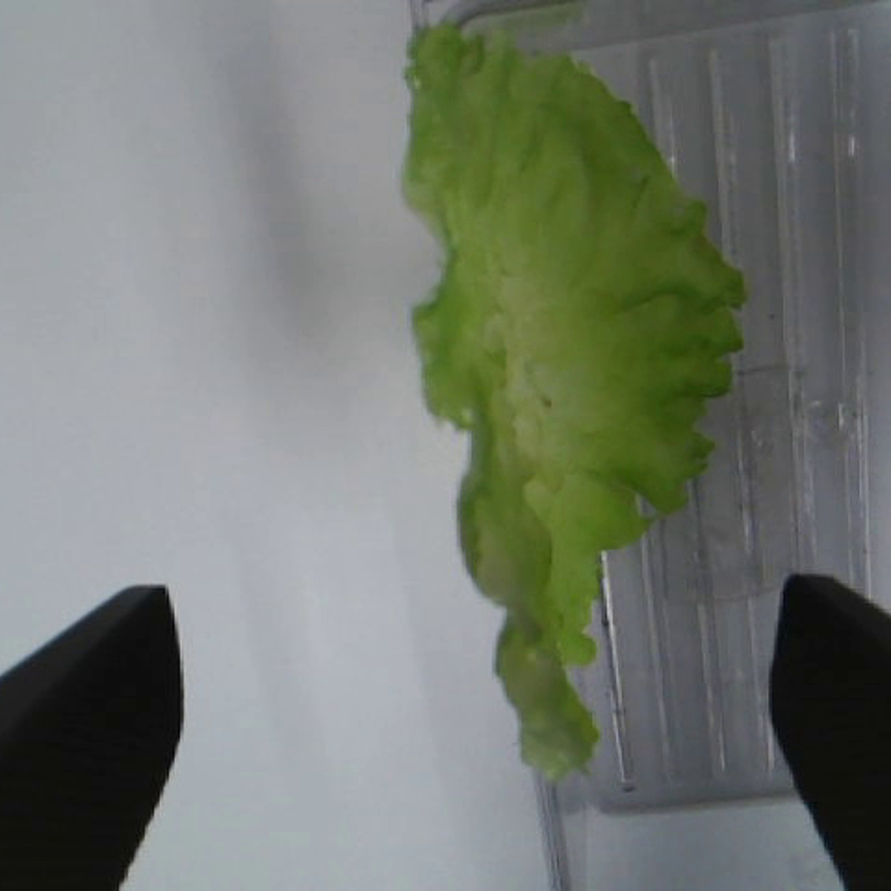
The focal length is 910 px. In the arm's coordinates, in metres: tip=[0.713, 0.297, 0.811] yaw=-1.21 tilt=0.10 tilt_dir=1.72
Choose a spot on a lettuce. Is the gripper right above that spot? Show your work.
Lettuce: pixel (578, 335)
Spot straight below the gripper: (504, 426)
Gap right in the picture ~ 0.014 m
Gap up in the picture ~ 0.026 m
Picture right, in the arm's axes = (cos(yaw), sin(yaw)) = (cos(-1.21), sin(-1.21)) = (0.353, -0.936)
Picture up, in the arm's axes = (-sin(yaw), cos(yaw)) = (0.936, 0.353)
Move = gap right * picture right + gap up * picture up = 0.014 * (0.353, -0.936) + 0.026 * (0.936, 0.353) = (0.029, -0.004) m
New position = tip + move = (0.713, 0.297) + (0.029, -0.004) = (0.742, 0.293) m
Length of the move = sqrt(0.029**2 + (-0.004)**2) = 0.029 m
Lined up (within 0.02 m)? 0.029 >= 0.02, so no
